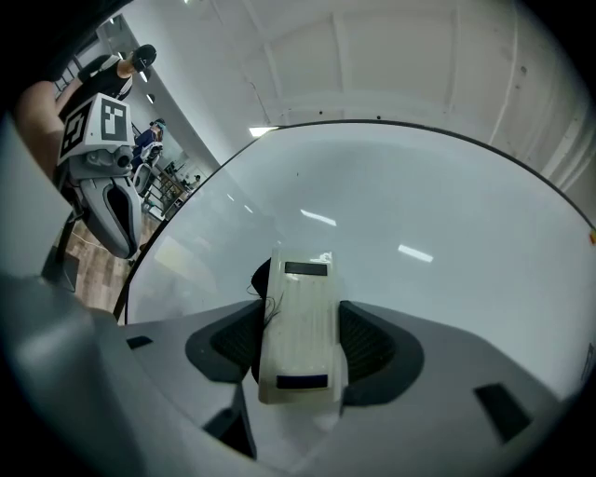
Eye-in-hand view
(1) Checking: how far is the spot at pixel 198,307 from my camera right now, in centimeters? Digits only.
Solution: 16.8
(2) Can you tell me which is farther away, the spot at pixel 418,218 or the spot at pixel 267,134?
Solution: spot at pixel 267,134
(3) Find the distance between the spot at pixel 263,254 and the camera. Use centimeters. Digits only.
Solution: 18.0
